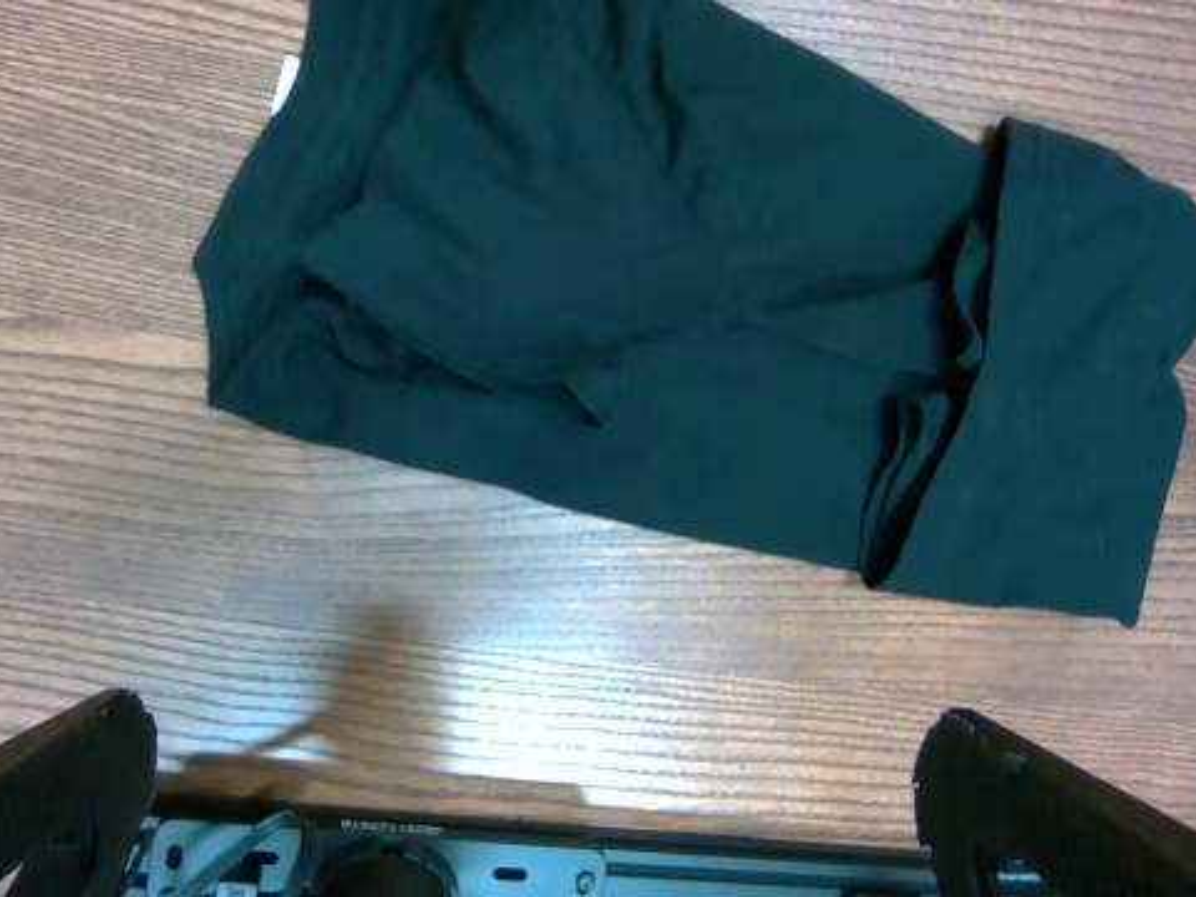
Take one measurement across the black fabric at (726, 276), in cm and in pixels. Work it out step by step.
True size: about 45.3 cm
Endpoints: (252, 153), (1178, 394)
Size in pixels = sqrt((1178 - 252)^2 + (394 - 153)^2) = 957 px
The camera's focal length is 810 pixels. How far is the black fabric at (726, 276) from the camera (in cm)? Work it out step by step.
Depth = focal length * true size / size in pixels = 810 * 45.3 / 957 = 38.3 cm
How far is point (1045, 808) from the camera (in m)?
0.072
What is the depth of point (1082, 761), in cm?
44.2
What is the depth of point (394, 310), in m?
0.350
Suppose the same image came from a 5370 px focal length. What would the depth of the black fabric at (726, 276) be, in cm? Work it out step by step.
Depth = focal length * true size / size in pixels = 5370 * 45.3 / 957 = 254.2 cm
